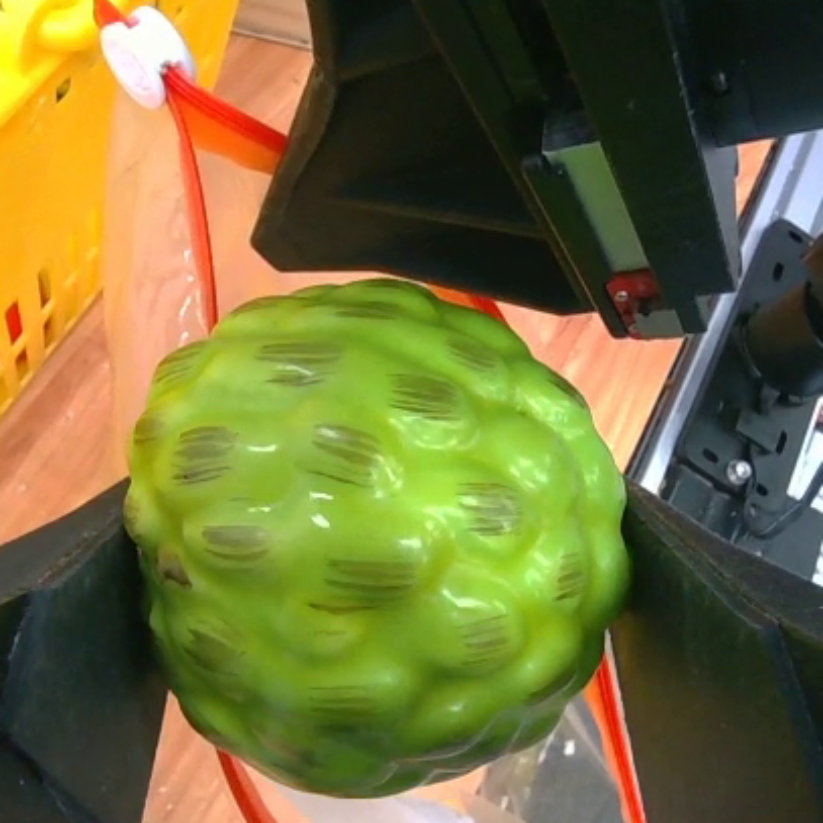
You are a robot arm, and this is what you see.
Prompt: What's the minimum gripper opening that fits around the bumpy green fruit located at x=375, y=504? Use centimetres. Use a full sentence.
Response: Side to side, the width of the bumpy green fruit located at x=375, y=504 is about 6.6 cm.

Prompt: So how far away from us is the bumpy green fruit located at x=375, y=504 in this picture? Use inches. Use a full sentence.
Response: The distance from the camera to the bumpy green fruit located at x=375, y=504 is 3.6 in.

